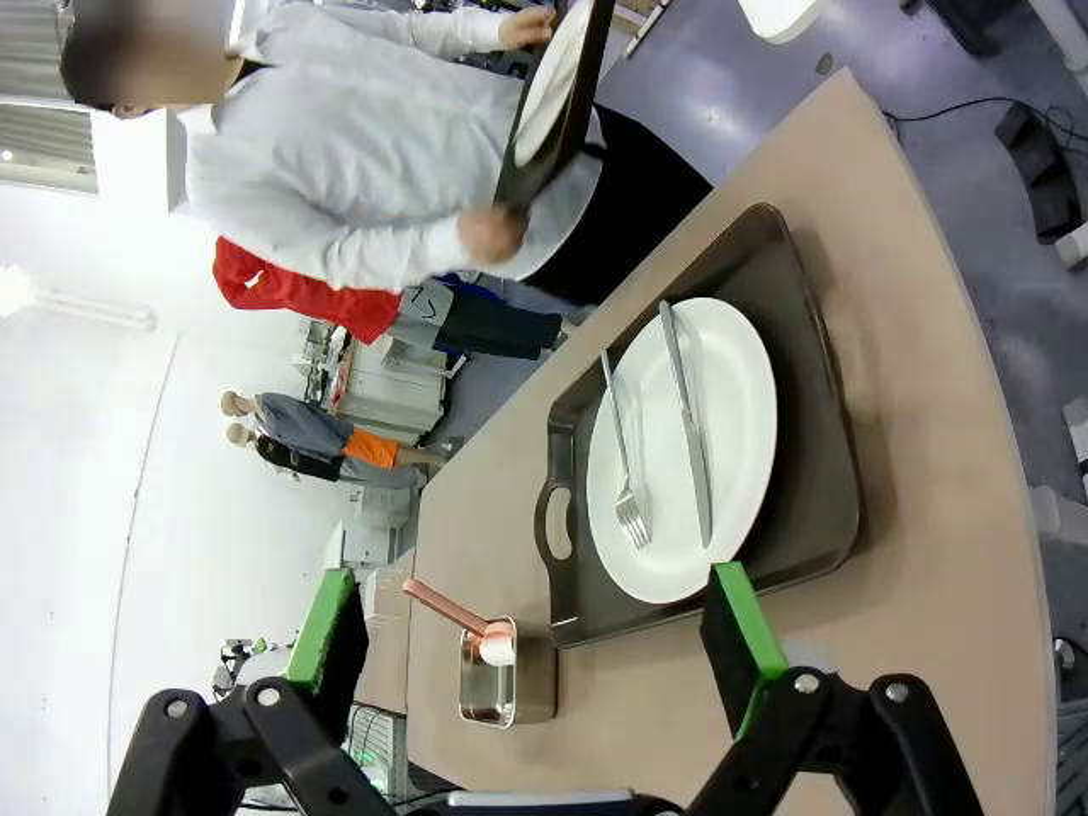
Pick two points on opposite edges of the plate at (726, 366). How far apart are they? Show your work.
Actual span ≈ 25.3 cm
Opposite edges: (648, 600), (715, 300)
Span in pixels = sqrt((715 - 648)^2 + (600 - 300)^2) = 307 px
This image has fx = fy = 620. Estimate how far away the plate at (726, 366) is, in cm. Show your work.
Depth = focal length * actual span / span in pixels = 620 * 25.3 / 307 = 51.1 cm
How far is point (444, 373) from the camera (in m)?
5.028
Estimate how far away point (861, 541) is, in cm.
34.1
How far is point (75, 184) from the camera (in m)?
3.524
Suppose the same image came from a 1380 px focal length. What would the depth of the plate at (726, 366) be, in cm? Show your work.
Depth = focal length * actual span / span in pixels = 1380 * 25.3 / 307 = 113.7 cm
